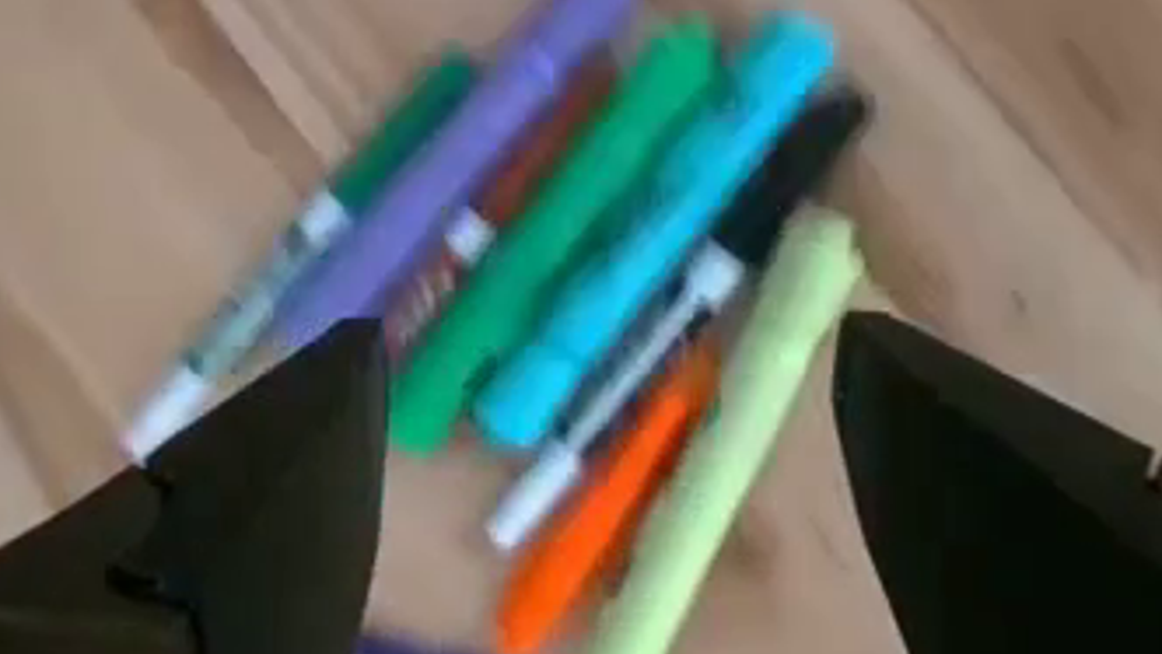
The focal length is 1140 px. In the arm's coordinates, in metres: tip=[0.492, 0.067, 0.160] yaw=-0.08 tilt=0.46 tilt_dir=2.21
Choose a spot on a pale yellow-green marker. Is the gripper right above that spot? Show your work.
Pale yellow-green marker: at (813, 274)
Spot straight below the gripper: (775, 235)
Error right in the picture ≈ 0.009 m
Error up in the picture ≈ -0.008 m
Picture right, in the arm's axes = (cos(yaw), sin(yaw)) = (cos(-0.08), sin(-0.08)) = (0.997, -0.080)
Picture up, in the arm's axes = (-sin(yaw), cos(yaw)) = (0.080, 0.997)
Move = error right × picture right + error up × picture up = 0.009 × (0.997, -0.080) + (-0.008) × (0.080, 0.997) = (0.008, -0.009) m
Goal = tip + move = (0.492, 0.067) + (0.008, -0.009) = (0.500, 0.058) m
Distance to move = √(0.008² + (-0.009)²) = 0.012 m
Lined up (within 0.02 m)? 0.012 < 0.02, so yes
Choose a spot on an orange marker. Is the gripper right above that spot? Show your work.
Orange marker: at (579, 550)
Spot straight below the gripper: (775, 235)
Error right in the picture ≈ -0.044 m
Error up in the picture ≈ -0.076 m
Picture right, in the arm's axes = (cos(yaw), sin(yaw)) = (cos(-0.08), sin(-0.08)) = (0.997, -0.080)
Picture up, in the arm's axes = (-sin(yaw), cos(yaw)) = (0.080, 0.997)
Move = error right × picture right + error up × picture up = -0.044 × (0.997, -0.080) + (-0.076) × (0.080, 0.997) = (-0.050, -0.072) m
Goal = tip + move = (0.492, 0.067) + (-0.050, -0.072) = (0.442, -0.005) m
Distance to move = √((-0.050)² + (-0.072)²) = 0.088 m
Lined up (within 0.02 m)? 0.088 ≥ 0.02, so no
